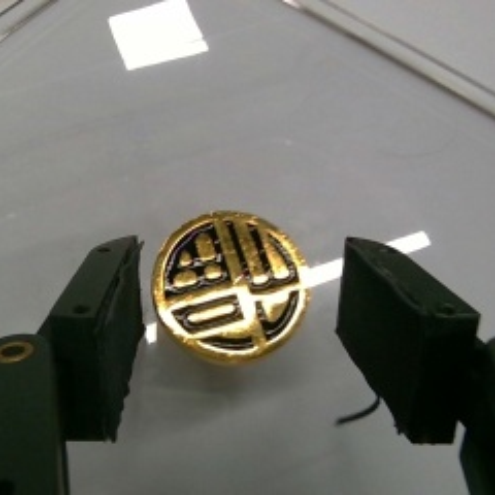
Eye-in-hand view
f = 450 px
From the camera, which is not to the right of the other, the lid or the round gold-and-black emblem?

the lid

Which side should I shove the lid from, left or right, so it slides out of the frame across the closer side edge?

right

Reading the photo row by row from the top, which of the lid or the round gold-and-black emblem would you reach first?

the lid

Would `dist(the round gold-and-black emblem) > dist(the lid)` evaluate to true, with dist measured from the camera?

no

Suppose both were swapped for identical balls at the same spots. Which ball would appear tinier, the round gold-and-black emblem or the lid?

the lid

